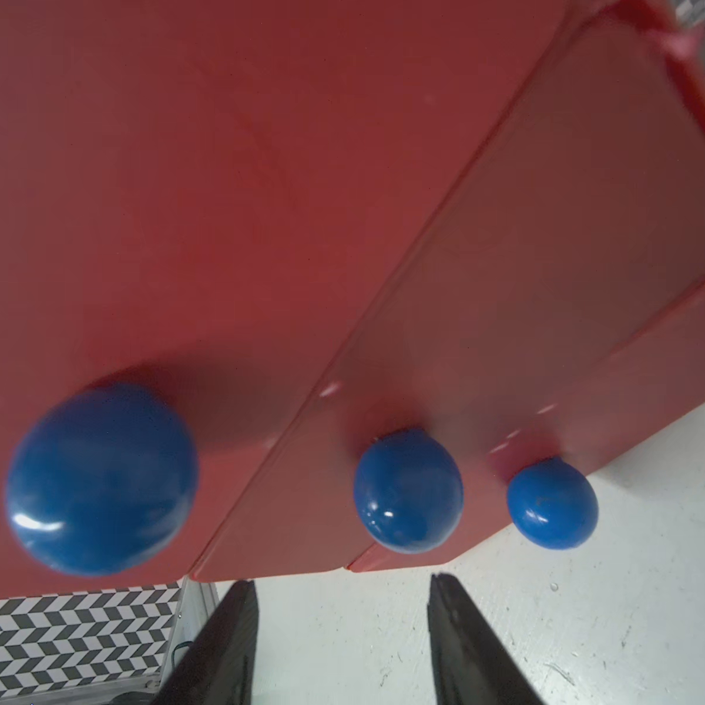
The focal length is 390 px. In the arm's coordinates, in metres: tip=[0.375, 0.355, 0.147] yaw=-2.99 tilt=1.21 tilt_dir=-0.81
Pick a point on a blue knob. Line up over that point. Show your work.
Blue knob: pixel (100, 493)
Where the gripper would land: (595, 575)
Gap right in the picture ≈ 0.018 m (measured parallel to the ground, though from here the point appears left of the landing spot)
Gap up in the picture ≈ 0.016 m
Picture right, in the arm's axes = (cos(yaw), sin(yaw)) = (cos(-2.99), sin(-2.99)) = (-0.989, -0.151)
Picture up, in the arm's axes = (-sin(yaw), cos(yaw)) = (0.151, -0.989)
Move = gap right × picture right + gap up × picture up = 0.018 × (-0.989, -0.151) + 0.016 × (0.151, -0.989) = (-0.015, -0.019) m
Goal = tip + move = (0.375, 0.355) + (-0.015, -0.019) = (0.360, 0.336) m
Distance to move = √((-0.015)² + (-0.019)²) = 0.024 m
Lined up already (within 0.02 m)? 0.024 ≥ 0.02, so no
